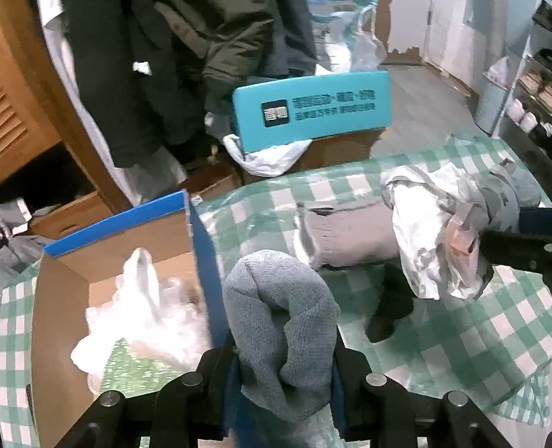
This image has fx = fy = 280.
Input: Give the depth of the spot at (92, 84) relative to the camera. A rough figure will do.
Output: Estimated at 40 cm.
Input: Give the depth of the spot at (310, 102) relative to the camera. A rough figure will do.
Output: Estimated at 51 cm.
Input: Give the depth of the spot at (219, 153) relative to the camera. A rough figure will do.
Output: Estimated at 86 cm.
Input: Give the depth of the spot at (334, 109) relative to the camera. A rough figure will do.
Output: Estimated at 53 cm.
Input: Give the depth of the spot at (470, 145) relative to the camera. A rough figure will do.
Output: Estimated at 43 cm.
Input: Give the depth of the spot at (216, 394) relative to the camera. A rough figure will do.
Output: Estimated at 7 cm.
